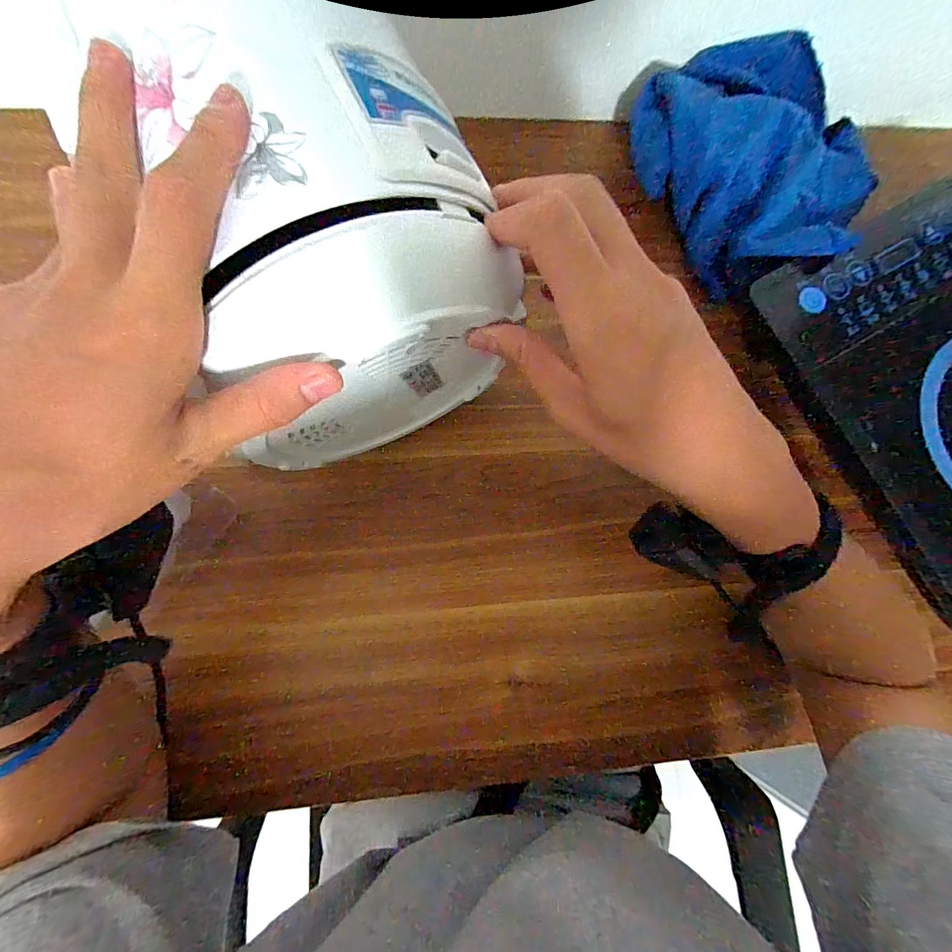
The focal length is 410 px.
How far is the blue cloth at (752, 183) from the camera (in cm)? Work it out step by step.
Edges: (711, 46), (805, 260)
Physical size ≈ 21.6 cm
Size in the image = √((805 − 711)² + (260 − 46)²) = 234 px
Depth = focal length × physical size / size in the image = 410 × 21.6 / 234 = 37.8 cm
